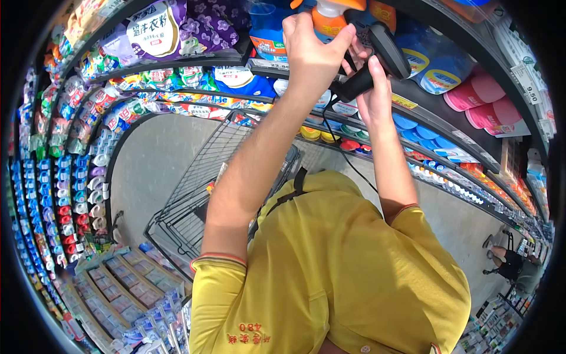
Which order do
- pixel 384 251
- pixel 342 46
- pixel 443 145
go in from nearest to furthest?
pixel 342 46 → pixel 384 251 → pixel 443 145

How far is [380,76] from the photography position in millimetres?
207

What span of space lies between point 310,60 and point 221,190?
0.701 ft

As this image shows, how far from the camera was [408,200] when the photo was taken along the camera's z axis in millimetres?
315

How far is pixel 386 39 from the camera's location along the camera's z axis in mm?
155

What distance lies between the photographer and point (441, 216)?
1.346 m

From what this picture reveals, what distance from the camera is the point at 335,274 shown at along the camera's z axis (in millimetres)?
203

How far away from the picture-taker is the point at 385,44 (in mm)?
162

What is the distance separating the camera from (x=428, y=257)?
6.96 inches

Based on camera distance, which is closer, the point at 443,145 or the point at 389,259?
the point at 389,259

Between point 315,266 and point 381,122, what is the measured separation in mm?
250

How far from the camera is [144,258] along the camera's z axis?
1.338 metres

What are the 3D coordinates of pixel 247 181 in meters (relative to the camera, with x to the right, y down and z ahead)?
(-0.051, 0.004, 0.247)

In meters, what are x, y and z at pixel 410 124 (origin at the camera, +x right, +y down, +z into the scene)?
(0.394, -0.169, 0.448)

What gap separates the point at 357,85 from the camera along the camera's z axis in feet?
0.902

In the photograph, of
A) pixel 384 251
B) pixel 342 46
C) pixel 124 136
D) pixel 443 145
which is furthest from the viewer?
pixel 124 136

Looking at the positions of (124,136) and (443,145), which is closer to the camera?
(443,145)

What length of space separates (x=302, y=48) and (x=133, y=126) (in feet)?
8.051

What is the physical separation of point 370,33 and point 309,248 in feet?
1.079

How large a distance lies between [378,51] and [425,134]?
447mm

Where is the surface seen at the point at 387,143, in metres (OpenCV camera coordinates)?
(0.188, -0.064, 0.286)

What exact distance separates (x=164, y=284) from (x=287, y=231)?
160.2cm
